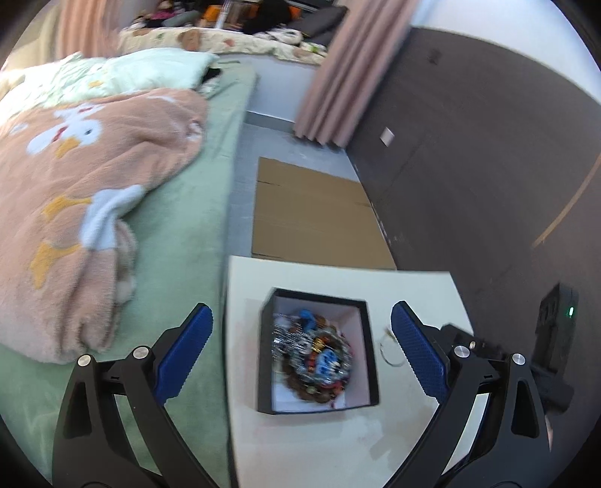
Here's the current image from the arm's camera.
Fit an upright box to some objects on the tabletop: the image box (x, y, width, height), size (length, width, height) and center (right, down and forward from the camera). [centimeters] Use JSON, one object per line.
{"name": "black open box", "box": [257, 289, 122, 126], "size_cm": [12.1, 11.3, 6.1], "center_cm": [1.5, 11.4, 21.2]}

